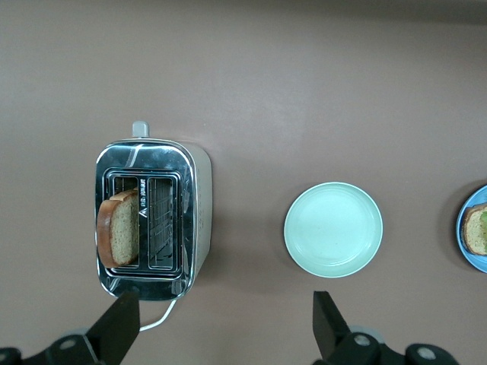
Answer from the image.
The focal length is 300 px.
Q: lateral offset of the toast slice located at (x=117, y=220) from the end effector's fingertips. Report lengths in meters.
0.169 left
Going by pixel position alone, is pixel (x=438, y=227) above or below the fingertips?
above
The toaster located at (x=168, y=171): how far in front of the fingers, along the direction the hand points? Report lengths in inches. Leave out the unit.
10.5
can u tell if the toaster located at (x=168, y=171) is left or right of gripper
left
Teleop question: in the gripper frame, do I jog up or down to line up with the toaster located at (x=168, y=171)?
up
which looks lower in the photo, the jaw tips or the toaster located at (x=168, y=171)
the jaw tips
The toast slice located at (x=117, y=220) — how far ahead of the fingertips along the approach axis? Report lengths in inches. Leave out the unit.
9.7
